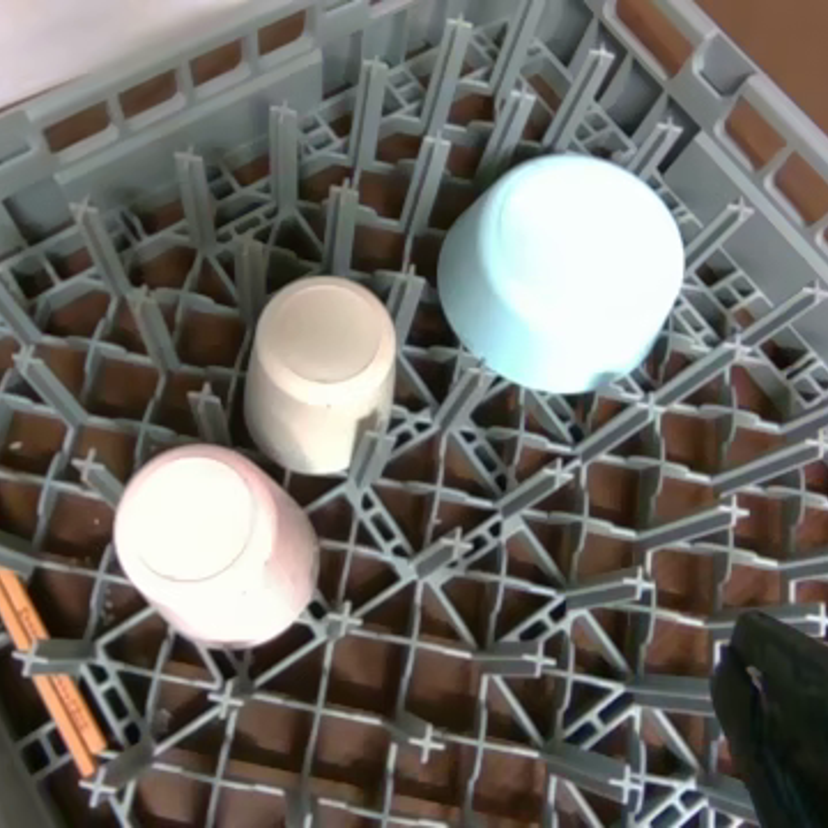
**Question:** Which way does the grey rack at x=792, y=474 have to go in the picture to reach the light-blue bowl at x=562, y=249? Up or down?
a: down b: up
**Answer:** b: up

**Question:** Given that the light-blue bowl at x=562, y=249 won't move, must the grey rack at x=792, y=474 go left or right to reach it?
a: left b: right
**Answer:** a: left

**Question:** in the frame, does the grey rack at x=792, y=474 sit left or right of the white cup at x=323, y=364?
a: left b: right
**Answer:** b: right

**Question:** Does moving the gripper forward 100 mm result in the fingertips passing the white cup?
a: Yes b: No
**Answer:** b: No

